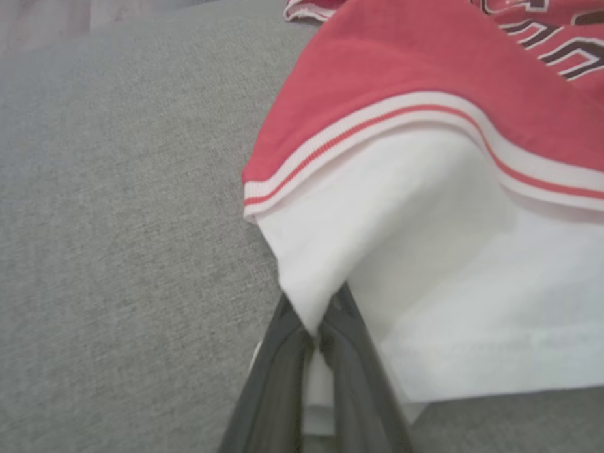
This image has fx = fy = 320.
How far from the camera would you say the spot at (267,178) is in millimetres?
111
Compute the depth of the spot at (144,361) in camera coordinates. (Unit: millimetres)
93
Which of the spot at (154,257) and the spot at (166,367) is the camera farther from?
spot at (154,257)
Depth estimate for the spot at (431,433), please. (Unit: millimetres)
79
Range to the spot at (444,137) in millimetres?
94
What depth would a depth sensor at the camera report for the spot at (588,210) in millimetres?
98
